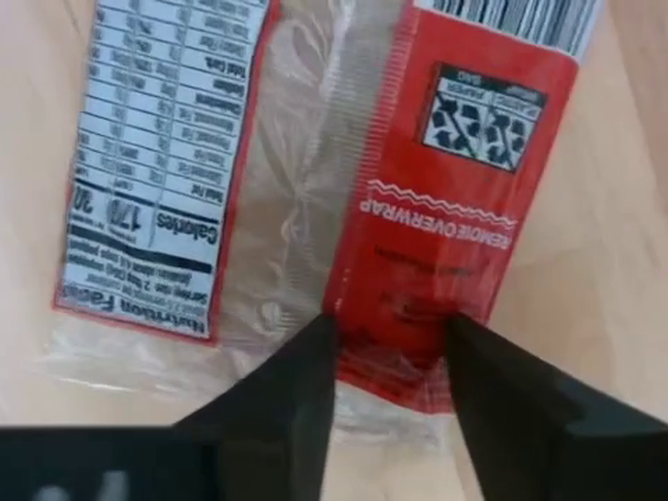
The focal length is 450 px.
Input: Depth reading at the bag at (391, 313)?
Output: Estimated at 97 millimetres.
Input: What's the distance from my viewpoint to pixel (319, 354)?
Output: Estimated at 83 millimetres.
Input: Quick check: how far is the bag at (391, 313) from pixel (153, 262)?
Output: About 59 millimetres apart.
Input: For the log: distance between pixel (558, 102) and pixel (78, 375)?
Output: I get 132 millimetres.
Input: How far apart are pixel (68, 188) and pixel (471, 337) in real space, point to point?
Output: I get 101 millimetres.
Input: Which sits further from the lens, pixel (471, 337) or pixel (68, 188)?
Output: The farther one is pixel (68, 188).
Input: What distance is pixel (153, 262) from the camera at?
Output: Approximately 111 millimetres.
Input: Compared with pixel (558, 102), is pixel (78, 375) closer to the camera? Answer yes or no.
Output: No.
